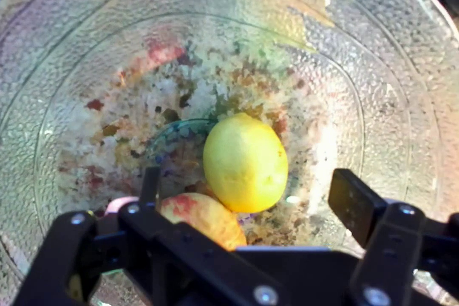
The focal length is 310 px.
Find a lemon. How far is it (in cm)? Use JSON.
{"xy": [244, 157], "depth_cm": 19.6}
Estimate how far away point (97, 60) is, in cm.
22.3
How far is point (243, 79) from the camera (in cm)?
23.8
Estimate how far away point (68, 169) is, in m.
0.243
